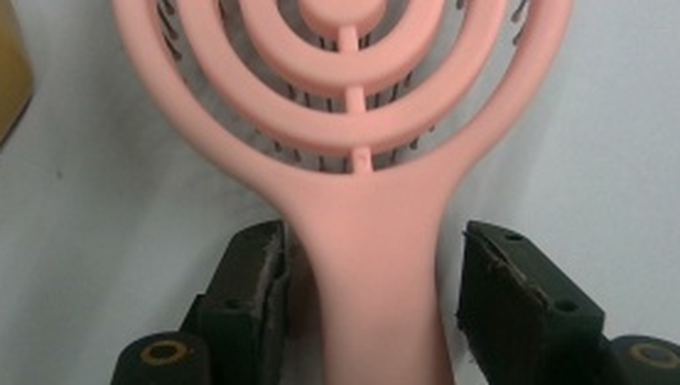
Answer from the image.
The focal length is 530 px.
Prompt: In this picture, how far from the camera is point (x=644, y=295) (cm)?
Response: 12cm

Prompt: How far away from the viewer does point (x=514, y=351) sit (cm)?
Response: 7cm

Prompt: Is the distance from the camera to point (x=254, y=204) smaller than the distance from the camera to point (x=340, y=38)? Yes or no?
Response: no

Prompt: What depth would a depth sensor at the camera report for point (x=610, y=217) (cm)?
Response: 12cm

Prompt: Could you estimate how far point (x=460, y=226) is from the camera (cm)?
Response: 12cm

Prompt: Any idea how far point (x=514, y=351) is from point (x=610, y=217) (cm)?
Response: 6cm

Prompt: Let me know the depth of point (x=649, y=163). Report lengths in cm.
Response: 12cm

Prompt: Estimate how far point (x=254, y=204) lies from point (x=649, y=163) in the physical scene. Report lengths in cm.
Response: 9cm

